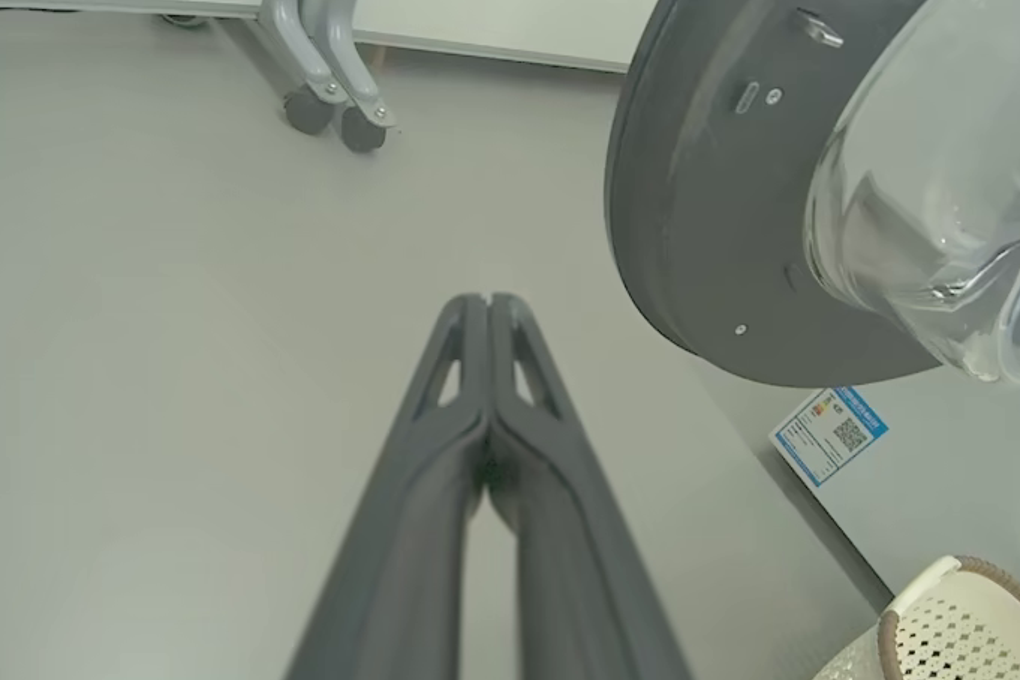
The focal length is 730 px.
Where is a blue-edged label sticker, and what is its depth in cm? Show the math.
Location: (835, 427)
Edge pixels: (803, 403), (849, 459)
Size in the image = sqrt((849 - 803)^2 + (459 - 403)^2) = 72 px
Actual size: about 7.1 cm
Distance = focal length * actual size / size in the image = 730 * 7.1 / 72 = 72.0 cm
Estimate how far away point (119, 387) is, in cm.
58.5
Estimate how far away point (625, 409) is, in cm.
80.1
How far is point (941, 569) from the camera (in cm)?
55.8
